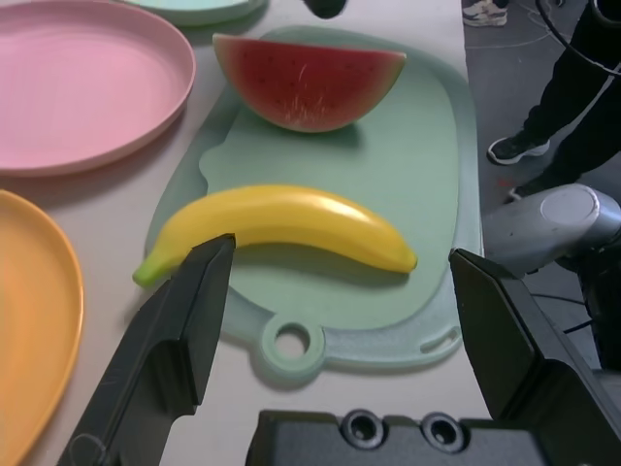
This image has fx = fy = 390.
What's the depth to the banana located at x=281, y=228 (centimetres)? Approximately 23.1cm.
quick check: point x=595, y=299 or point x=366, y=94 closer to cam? It looks like point x=366, y=94 is nearer.
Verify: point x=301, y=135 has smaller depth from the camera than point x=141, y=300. no
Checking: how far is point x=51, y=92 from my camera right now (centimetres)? 30.7cm, roughly.
